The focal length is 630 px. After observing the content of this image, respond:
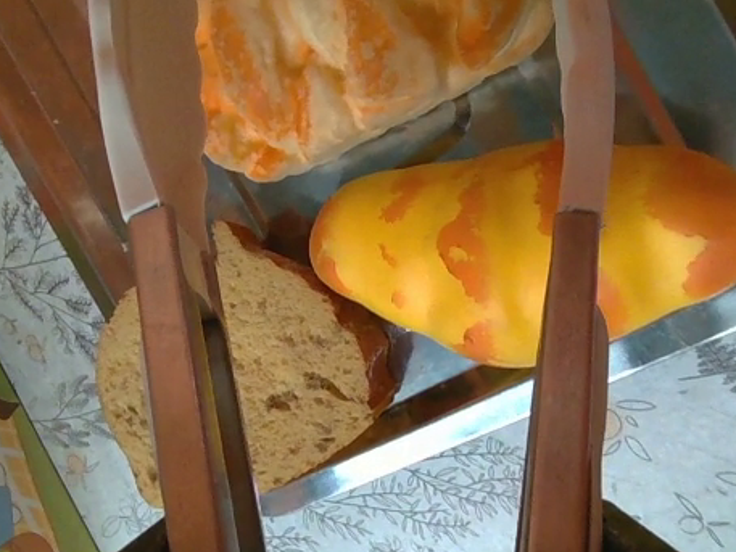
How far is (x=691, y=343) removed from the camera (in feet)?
0.561

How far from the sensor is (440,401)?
0.212 metres

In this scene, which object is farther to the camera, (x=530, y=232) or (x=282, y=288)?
(x=282, y=288)

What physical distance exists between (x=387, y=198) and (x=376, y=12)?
1.91 inches

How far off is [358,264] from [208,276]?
0.306ft

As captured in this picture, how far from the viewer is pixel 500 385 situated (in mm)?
198

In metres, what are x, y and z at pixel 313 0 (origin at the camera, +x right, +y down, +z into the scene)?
(-0.014, -0.068, 0.161)

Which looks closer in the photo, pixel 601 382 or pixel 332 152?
pixel 601 382

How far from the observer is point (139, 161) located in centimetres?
9.3

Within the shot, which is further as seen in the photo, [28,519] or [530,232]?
[28,519]

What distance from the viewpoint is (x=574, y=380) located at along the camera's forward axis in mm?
80

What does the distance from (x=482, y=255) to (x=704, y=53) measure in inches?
3.09

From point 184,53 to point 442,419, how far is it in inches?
5.55

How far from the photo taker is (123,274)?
0.264 meters

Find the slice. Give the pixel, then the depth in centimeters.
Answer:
[295,359], 21.0 centimeters

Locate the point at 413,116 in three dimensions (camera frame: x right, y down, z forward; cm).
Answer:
(1.3, -4.5, 18.2)

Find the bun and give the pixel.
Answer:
[359, 29]

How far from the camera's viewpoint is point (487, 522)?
22.0 cm

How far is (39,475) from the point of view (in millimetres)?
319
